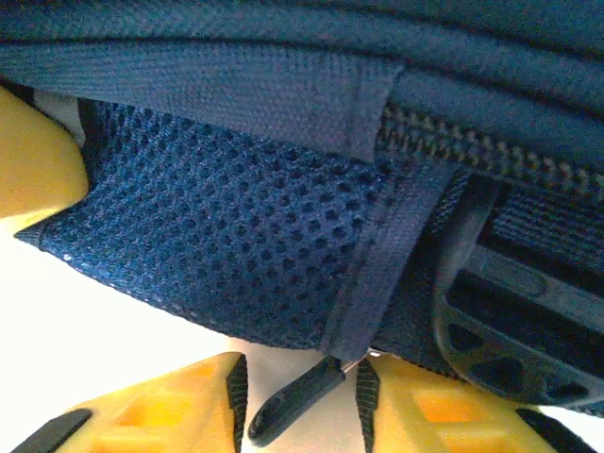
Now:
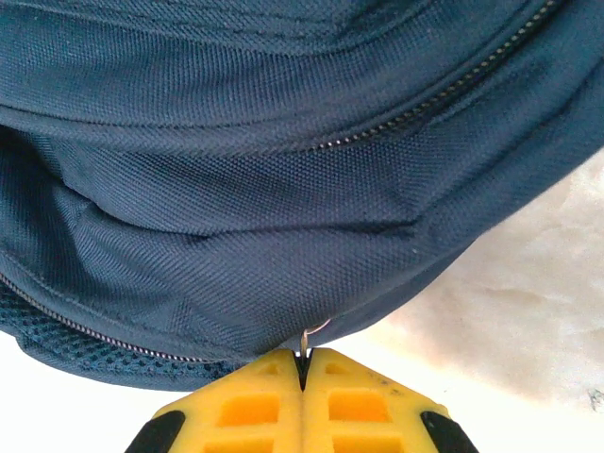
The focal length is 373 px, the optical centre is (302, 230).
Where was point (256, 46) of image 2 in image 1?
out of view
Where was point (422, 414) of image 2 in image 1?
on the gripper
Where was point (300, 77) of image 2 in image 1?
out of view
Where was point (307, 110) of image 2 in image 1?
out of view
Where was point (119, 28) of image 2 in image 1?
out of view
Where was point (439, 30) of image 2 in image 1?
out of view
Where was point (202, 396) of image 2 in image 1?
on the gripper
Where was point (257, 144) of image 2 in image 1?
out of view
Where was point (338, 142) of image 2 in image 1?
out of view
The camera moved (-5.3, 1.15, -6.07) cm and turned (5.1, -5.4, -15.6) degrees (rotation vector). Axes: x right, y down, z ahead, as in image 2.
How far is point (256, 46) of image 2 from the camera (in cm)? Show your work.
In image 1: out of view, so can't triangulate
Estimated depth: about 8.7 cm
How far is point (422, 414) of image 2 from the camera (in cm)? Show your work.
In image 1: it moves with the camera, so can't triangulate
Estimated depth: about 6.2 cm
